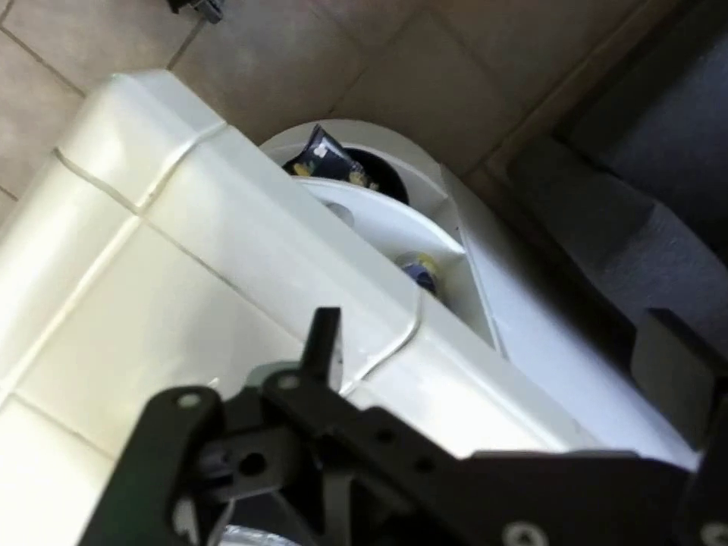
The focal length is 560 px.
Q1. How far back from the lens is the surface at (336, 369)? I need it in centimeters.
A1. 15 centimeters

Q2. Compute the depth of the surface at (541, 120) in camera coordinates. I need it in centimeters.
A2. 106 centimeters

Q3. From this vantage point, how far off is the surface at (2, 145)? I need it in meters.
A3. 1.25 meters

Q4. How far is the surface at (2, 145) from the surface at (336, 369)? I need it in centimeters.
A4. 139 centimeters

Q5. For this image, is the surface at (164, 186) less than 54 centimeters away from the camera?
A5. Yes

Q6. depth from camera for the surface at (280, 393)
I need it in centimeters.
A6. 11 centimeters

